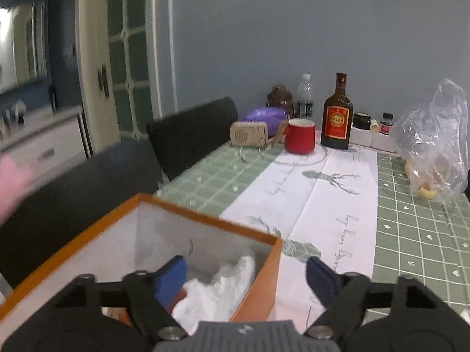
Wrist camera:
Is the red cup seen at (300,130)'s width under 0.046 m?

No.

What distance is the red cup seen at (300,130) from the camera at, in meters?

0.695 m.

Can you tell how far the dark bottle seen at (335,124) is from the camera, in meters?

0.747 m.

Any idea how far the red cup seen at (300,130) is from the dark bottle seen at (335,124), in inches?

5.8 in.

